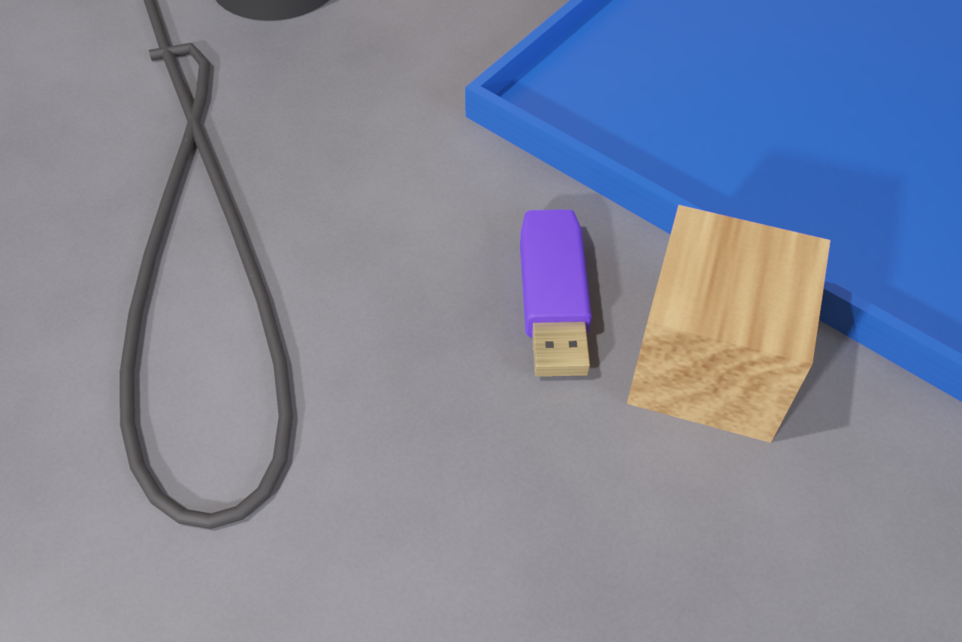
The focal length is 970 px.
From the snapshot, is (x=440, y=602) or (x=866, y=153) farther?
(x=866, y=153)

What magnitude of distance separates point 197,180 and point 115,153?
2.5 cm

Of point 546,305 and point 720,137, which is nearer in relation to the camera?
point 546,305

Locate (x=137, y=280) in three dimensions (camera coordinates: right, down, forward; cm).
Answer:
(-8.2, -1.0, 23.4)

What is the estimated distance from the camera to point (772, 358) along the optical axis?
18.9 centimetres

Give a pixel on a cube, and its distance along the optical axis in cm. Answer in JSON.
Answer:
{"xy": [730, 323], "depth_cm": 19.2}

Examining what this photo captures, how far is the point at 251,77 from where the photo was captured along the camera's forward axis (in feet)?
0.917

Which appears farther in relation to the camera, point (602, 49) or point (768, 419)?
point (602, 49)

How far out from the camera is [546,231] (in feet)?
0.771

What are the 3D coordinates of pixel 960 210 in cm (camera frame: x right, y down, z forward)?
(12.2, -2.8, 24.8)

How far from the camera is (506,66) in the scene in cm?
26.8

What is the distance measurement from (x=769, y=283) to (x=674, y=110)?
0.286 feet

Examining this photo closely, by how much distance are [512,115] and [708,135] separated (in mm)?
53

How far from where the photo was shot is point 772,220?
245 millimetres

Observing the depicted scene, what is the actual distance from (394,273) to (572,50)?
9.2 centimetres

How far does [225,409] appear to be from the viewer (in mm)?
217

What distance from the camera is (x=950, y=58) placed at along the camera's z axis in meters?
0.281

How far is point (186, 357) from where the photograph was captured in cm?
22.5
